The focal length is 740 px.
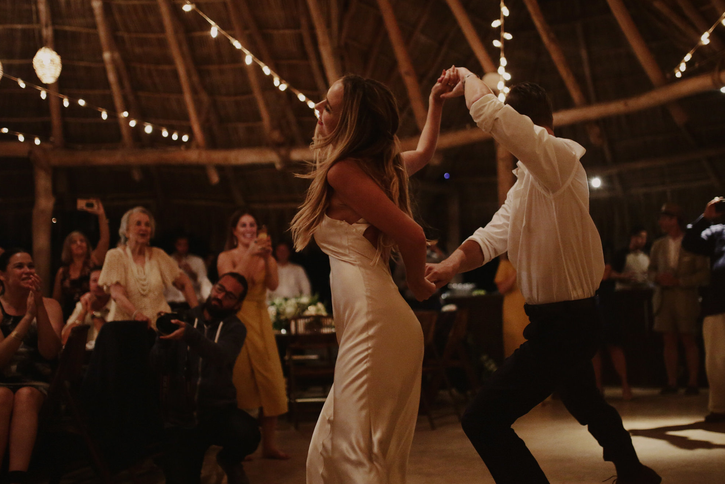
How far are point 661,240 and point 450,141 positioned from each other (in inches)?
127

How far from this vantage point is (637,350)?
7983 mm

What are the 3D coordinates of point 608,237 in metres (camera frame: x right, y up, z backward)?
(4.13, 0.07, -12.50)

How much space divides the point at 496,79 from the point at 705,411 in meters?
3.98

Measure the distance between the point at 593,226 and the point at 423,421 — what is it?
3.60 meters

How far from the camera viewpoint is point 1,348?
10.9 feet

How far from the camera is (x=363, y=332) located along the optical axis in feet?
6.57

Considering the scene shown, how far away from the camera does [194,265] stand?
26.2ft

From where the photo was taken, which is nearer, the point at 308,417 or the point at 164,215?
the point at 308,417

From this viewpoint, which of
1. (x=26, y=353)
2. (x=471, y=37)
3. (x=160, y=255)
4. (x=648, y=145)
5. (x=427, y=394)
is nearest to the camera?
(x=26, y=353)

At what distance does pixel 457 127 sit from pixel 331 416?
1033 cm

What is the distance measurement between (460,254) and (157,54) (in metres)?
8.26

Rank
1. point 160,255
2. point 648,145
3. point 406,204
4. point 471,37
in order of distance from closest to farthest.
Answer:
point 406,204
point 160,255
point 471,37
point 648,145

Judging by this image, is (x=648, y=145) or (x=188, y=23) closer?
(x=188, y=23)

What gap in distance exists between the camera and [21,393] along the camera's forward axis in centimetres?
320

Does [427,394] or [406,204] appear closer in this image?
[406,204]

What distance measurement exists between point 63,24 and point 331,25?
357cm

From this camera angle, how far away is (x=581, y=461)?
13.2 feet

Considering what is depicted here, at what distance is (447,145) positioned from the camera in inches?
378

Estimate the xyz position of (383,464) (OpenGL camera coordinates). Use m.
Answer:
(0.06, -0.59, -1.98)

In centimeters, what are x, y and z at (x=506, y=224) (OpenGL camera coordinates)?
(54, 6, -280)

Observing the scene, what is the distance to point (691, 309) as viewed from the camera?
22.6ft

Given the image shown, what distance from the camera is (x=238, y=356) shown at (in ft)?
13.8
